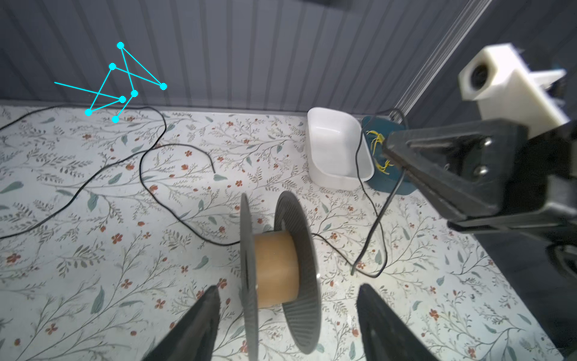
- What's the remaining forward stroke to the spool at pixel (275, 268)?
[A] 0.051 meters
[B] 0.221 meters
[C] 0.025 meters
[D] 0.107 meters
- D
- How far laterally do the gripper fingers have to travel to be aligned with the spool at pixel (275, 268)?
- 0.014 meters to the left
